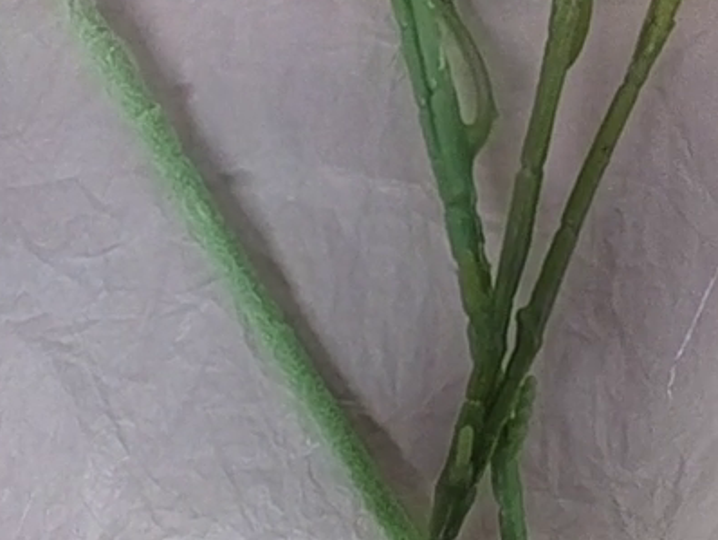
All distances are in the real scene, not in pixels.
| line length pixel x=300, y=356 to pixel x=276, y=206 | 3.1 cm |
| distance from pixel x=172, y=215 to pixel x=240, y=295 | 2.4 cm |
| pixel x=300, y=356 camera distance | 12.3 cm |
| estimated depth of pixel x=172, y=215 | 13.1 cm |
